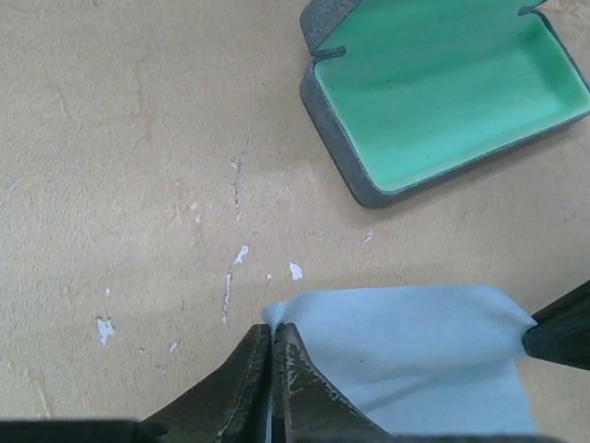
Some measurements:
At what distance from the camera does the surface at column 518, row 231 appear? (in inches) 9.4 in.
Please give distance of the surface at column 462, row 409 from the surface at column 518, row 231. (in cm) 9.4 cm.
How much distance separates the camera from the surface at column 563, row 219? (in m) 0.253 m.
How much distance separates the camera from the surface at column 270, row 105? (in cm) 21.5 cm.
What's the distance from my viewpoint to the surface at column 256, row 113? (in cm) 21.1 cm.
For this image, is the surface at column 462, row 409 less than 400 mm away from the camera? Yes.
